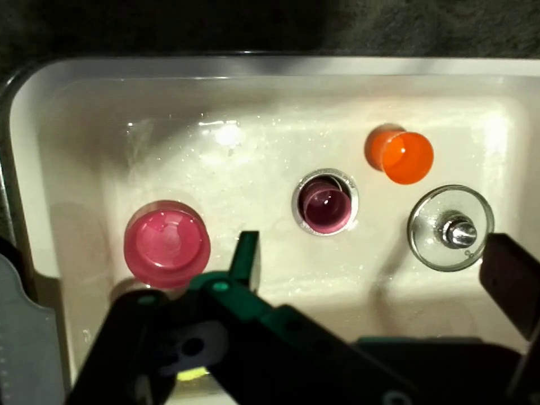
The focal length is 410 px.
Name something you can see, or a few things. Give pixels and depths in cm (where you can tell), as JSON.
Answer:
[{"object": "glass lid", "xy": [449, 228]}, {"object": "flatter pink round dish", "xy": [167, 244], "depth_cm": 63.9}, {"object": "orange cup", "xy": [406, 158], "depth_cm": 61.6}]

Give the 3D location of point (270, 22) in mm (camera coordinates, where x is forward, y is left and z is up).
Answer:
(444, -1, 194)

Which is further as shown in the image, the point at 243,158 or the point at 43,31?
the point at 243,158

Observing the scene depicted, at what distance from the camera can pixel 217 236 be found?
65.6 centimetres

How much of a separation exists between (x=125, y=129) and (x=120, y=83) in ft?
0.48

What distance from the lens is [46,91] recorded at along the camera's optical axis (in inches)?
16.40

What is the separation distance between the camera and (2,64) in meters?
0.39

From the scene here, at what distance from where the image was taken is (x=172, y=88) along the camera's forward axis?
1.843 feet

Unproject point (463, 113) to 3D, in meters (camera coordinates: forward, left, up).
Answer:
(0.651, -0.312, 0.144)

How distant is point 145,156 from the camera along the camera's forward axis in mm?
613

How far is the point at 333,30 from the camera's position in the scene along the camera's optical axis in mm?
460

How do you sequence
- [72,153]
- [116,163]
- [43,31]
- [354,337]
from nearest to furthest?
1. [43,31]
2. [72,153]
3. [116,163]
4. [354,337]

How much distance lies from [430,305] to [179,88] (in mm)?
561

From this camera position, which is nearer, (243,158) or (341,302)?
(243,158)

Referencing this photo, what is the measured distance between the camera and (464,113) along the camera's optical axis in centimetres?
65.1

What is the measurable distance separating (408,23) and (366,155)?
225 mm

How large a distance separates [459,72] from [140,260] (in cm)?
50.5

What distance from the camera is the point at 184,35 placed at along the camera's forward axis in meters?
0.43
